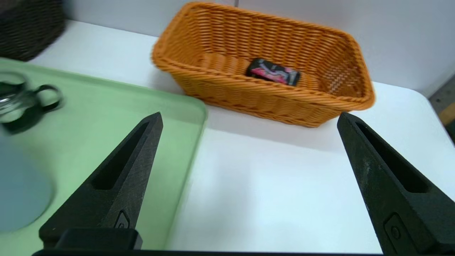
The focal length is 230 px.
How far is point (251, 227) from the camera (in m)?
0.255
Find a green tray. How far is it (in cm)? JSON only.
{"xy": [79, 132], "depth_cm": 30.4}
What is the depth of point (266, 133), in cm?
34.4
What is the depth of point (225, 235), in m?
0.246
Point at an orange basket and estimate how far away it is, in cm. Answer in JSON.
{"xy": [217, 36], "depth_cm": 42.4}
